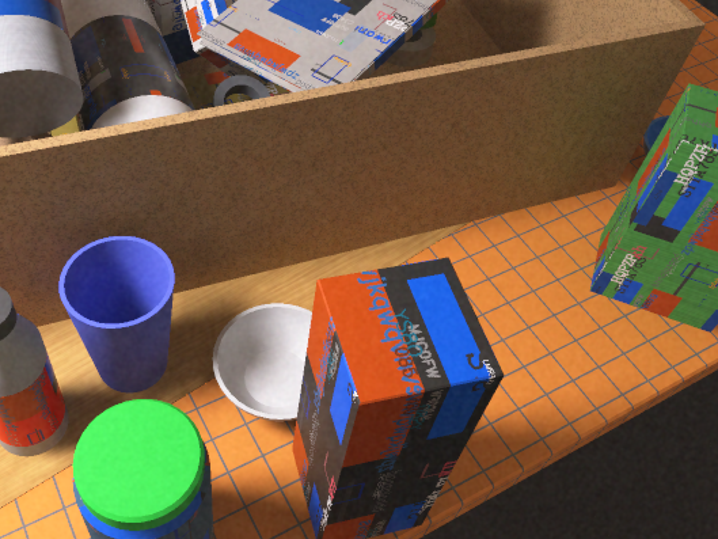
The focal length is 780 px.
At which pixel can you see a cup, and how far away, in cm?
(116, 296), 51.8 cm

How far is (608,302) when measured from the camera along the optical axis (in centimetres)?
63.1

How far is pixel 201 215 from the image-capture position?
0.52 meters

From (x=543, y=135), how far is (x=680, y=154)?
115 mm

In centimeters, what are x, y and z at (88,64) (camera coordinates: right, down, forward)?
(-20.3, -15.4, 56.6)

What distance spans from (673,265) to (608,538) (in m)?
1.05

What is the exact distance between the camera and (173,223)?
517mm

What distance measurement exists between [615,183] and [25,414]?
0.52 meters

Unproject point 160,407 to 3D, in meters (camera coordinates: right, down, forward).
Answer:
(-0.101, 0.071, 0.395)

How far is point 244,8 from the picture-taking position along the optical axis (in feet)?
1.96

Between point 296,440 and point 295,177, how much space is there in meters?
0.17

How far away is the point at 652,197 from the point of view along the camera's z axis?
0.55m

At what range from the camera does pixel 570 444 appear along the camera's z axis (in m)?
0.55

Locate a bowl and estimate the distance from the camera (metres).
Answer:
(263, 360), 0.552 metres

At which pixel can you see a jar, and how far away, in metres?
(145, 494), 0.368 metres

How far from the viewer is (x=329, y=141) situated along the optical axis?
514 mm

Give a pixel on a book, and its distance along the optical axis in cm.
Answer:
(342, 2), 59.4 cm

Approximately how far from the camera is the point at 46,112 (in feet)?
1.59
